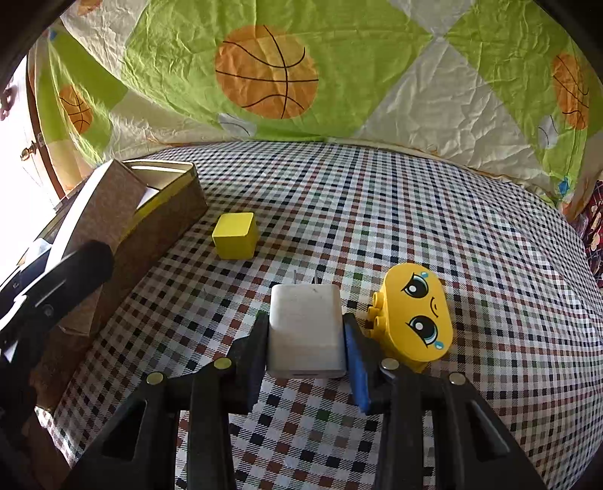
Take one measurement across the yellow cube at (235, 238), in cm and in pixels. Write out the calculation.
Actual span ≈ 3.8 cm
Edges: (234, 212), (236, 260)
Span in the image = √((236 - 234)² + (260 - 212)²) = 48 px
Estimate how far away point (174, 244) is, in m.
0.19
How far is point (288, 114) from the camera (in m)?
0.29
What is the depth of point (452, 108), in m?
0.23
